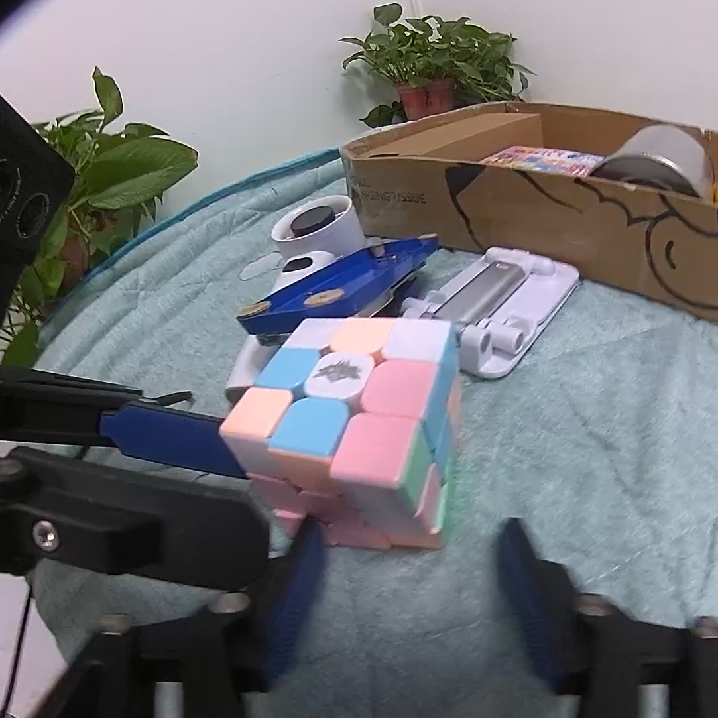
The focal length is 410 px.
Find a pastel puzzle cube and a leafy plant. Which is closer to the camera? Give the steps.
Pastel puzzle cube: at (349, 443), depth ≈ 10.5 cm
Leafy plant: at (125, 171), depth ≈ 26.7 cm
Comparison: 10.5 < 26.7
Answer: pastel puzzle cube
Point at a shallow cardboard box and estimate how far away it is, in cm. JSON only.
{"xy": [711, 243], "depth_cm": 15.3}
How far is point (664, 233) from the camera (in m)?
0.168
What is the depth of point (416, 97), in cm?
82.3
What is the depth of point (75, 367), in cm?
25.4
